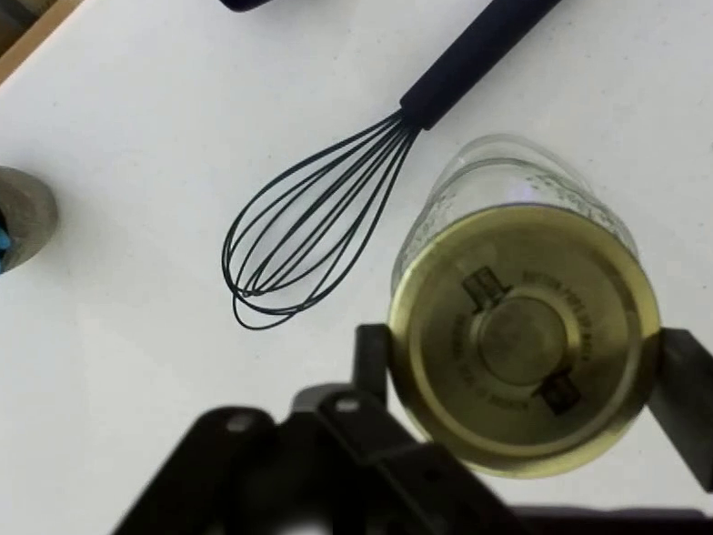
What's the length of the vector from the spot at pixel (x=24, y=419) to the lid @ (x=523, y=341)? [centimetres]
42.3 cm
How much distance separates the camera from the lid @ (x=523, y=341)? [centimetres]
15.2 cm
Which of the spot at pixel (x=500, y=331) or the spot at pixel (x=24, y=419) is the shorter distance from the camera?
the spot at pixel (x=500, y=331)
